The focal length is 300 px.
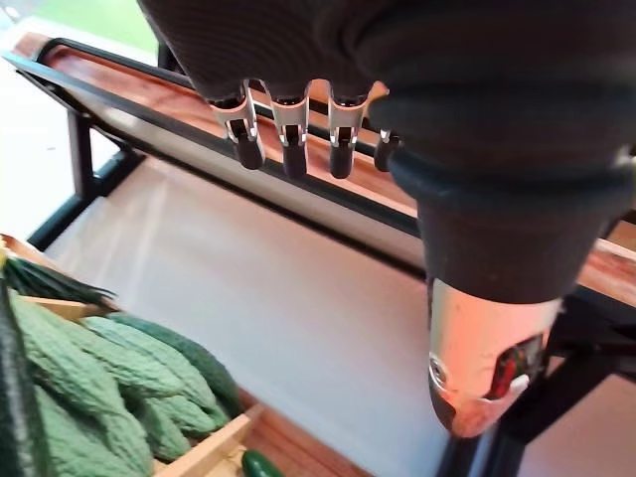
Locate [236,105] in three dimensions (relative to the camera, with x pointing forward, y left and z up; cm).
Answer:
(12.5, 3.8, 5.9)

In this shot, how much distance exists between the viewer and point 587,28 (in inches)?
1.55

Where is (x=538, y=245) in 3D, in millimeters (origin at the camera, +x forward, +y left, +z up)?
(65, -45, 0)

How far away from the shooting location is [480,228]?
0.065m

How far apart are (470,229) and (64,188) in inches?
43.74

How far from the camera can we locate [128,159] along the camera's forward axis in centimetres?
85.9

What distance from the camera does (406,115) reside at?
0.197 feet

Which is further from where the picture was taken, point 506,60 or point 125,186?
point 125,186

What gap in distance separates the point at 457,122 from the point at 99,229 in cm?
99.7

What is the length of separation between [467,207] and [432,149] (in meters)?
0.014

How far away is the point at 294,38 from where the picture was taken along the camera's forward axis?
0.069 meters

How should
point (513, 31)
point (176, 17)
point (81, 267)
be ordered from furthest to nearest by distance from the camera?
point (81, 267)
point (176, 17)
point (513, 31)

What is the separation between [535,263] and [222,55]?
0.091 m

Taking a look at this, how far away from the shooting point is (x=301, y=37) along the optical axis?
0.068m

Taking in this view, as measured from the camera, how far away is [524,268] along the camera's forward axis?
0.230 feet

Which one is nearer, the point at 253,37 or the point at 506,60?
the point at 506,60

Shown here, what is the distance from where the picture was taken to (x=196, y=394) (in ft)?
1.255

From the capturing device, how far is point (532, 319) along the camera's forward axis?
0.083 metres

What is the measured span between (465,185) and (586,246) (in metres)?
0.031

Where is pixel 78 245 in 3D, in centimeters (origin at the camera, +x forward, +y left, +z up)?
(81.1, 66.8, 0.4)

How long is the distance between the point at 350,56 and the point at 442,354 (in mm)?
97

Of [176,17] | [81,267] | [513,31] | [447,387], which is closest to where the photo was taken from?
[513,31]
